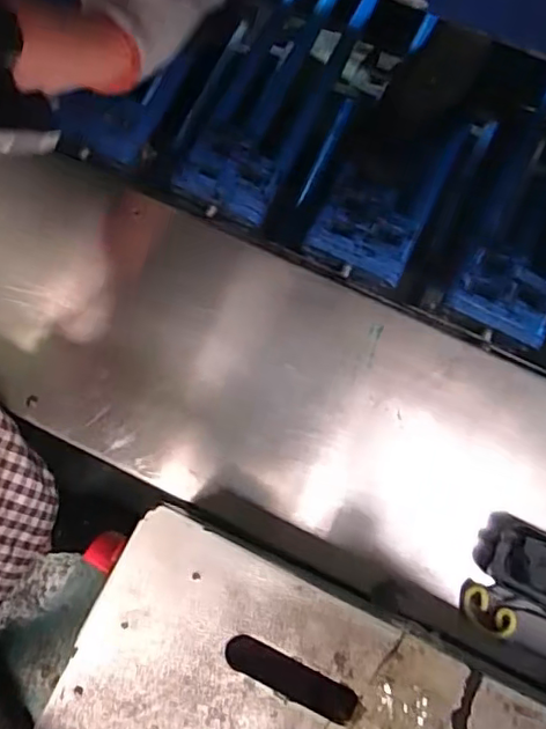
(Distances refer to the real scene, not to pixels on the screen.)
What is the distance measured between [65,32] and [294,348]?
0.287 m

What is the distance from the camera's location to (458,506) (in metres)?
0.546

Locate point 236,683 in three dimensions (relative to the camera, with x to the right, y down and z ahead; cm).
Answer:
(-2.1, 17.9, 36.5)

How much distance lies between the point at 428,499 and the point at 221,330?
222 millimetres

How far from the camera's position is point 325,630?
1.227 ft

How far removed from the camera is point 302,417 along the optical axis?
0.554 metres

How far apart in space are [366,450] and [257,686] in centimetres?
23.2

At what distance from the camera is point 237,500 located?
1.785 feet

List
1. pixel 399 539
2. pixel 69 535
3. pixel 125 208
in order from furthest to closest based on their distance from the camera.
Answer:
pixel 69 535 > pixel 125 208 > pixel 399 539

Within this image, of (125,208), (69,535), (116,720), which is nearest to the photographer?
(116,720)

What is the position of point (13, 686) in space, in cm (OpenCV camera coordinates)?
(-46.7, 58.1, 115.2)

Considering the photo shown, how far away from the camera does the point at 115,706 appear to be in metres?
0.359

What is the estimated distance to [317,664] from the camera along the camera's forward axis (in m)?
0.370

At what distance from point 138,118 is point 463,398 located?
41.6 cm

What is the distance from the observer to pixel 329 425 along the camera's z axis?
55.3cm

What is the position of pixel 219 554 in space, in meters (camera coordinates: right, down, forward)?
(-0.031, 0.111, 0.381)

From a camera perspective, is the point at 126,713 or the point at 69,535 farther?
the point at 69,535

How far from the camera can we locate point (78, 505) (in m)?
1.099

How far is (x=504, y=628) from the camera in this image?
0.497m

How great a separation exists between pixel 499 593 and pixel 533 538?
5.0 cm

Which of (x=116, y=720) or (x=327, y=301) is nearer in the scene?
(x=116, y=720)

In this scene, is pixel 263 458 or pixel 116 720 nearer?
pixel 116 720

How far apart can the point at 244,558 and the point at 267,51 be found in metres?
0.715
